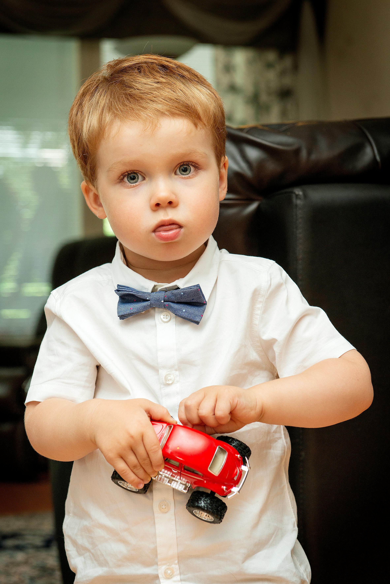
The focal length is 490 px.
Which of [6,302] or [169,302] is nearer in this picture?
[169,302]

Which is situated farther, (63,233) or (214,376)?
(63,233)

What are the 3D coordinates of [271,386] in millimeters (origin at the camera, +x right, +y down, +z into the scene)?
(95, 118, 607)

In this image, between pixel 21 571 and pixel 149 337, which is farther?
pixel 21 571

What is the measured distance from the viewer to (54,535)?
1.21m

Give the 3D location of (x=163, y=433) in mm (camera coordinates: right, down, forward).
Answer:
(-35, 159, 543)

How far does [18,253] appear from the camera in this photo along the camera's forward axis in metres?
3.13

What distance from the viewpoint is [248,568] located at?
632 mm

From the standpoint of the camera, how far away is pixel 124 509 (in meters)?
0.65

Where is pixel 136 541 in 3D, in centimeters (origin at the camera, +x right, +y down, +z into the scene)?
(-8, 33, 64)

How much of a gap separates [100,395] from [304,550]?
1.39 ft

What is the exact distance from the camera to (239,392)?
0.58 metres

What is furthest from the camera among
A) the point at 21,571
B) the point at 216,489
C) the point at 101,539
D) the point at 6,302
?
the point at 6,302

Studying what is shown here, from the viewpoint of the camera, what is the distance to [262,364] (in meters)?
0.70

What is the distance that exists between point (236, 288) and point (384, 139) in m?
0.44

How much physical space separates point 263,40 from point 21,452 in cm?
326

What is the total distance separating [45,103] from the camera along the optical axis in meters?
3.24

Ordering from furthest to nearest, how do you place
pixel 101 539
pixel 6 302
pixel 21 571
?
1. pixel 6 302
2. pixel 21 571
3. pixel 101 539

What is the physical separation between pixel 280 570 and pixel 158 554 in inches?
6.4

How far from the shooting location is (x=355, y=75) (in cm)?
267

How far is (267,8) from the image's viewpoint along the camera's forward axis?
342 cm

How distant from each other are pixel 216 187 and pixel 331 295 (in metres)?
0.28

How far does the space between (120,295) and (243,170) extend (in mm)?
359
